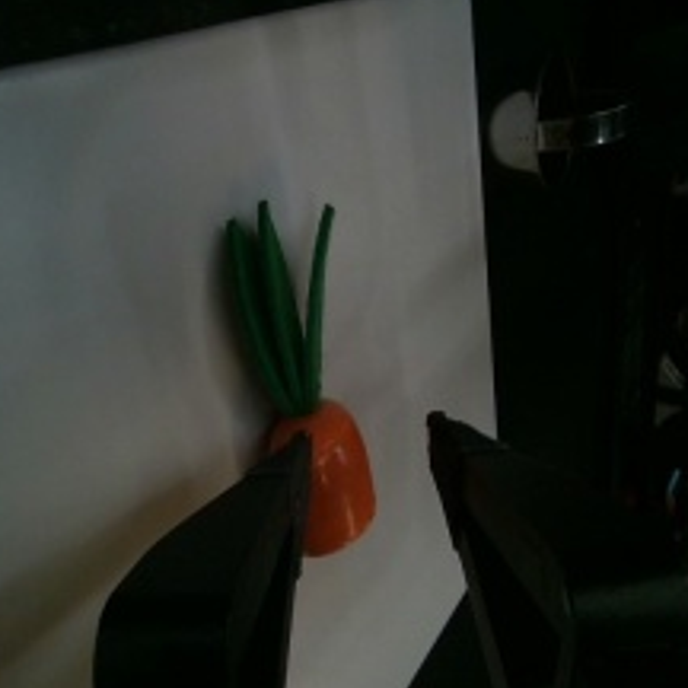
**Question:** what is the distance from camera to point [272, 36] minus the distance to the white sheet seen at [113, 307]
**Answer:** 1.2 in

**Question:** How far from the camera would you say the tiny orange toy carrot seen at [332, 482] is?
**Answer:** 7.0 in

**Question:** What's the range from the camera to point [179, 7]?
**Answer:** 6.0 in

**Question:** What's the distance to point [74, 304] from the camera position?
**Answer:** 5.5 in

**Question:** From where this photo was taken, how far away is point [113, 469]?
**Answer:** 6.0 in

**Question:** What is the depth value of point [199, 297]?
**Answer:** 6.6 in

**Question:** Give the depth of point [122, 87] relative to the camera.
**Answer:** 5.7 in

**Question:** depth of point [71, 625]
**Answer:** 5.8 in

